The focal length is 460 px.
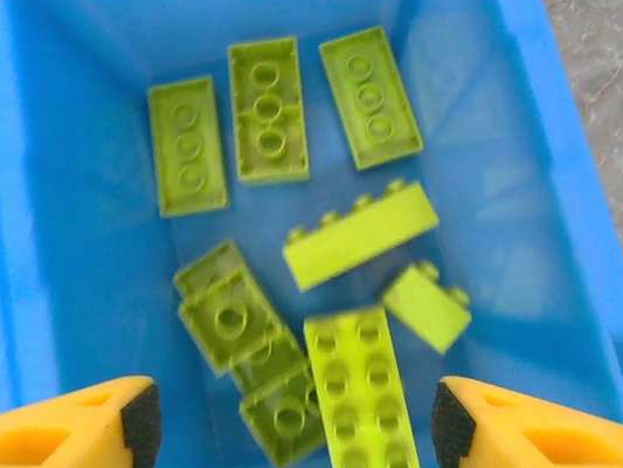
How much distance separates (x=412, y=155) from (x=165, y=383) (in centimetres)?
14.8

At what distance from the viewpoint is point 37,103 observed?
131 mm

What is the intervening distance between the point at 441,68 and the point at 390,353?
108 millimetres

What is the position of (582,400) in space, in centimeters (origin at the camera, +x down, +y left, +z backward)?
(4.5, -7.3, -12.6)

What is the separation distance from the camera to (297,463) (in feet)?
0.669

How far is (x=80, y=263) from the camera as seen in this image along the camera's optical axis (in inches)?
5.23

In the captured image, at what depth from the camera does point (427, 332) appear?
0.607ft

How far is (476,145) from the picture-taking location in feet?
0.510

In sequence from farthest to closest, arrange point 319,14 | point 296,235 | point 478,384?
point 319,14, point 296,235, point 478,384

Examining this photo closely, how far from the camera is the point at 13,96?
0.121m

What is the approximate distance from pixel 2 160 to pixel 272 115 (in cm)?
11.9

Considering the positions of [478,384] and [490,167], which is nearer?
[478,384]

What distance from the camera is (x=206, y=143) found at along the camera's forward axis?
219 mm

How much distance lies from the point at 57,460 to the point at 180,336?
0.140m

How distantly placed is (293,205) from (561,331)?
0.130 metres

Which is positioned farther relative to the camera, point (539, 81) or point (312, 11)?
point (312, 11)

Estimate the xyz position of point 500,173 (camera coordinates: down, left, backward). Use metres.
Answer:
(-0.019, -0.059, -0.143)

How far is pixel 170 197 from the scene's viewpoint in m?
0.215

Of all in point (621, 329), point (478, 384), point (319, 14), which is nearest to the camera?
point (478, 384)

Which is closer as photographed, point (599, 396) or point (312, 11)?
point (599, 396)

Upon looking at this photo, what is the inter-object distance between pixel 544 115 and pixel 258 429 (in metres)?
0.156

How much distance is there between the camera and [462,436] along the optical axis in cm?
8.1

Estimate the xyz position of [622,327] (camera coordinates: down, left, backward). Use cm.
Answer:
(2.2, -7.2, -10.9)
